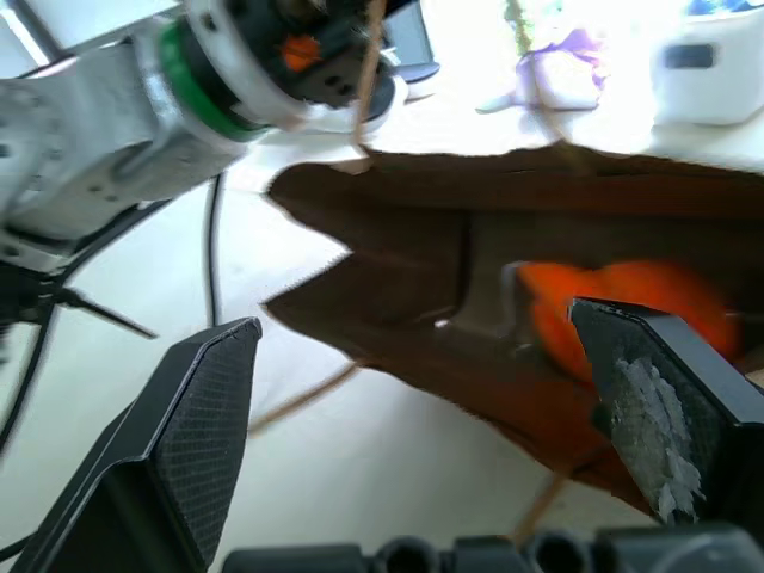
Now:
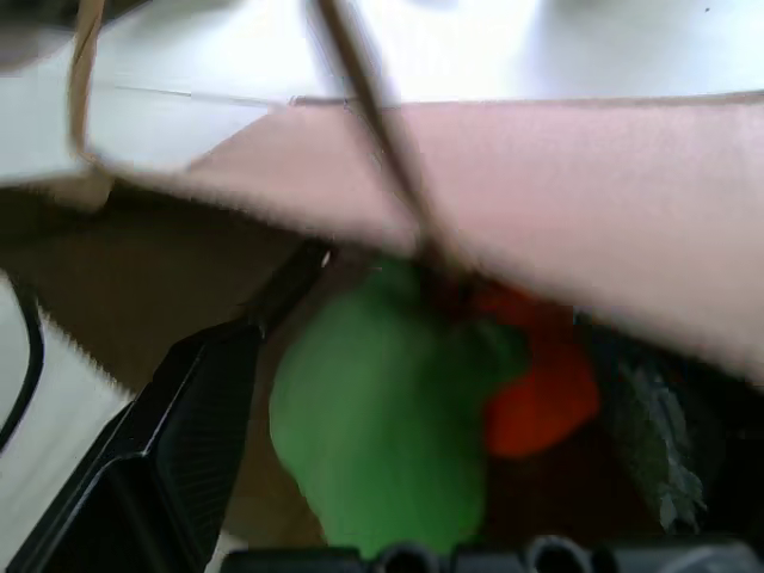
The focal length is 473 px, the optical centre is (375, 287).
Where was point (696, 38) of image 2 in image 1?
out of view
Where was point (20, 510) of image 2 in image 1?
hidden
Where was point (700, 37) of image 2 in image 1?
out of view
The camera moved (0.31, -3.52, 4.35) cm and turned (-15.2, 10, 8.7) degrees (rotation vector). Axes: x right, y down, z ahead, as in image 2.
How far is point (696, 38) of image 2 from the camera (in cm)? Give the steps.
In image 1: out of view, so can't triangulate
Depth by eye ≈ 26.1 cm
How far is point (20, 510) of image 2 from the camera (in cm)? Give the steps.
In image 1: hidden, so can't triangulate
Depth by eye ≈ 21.1 cm
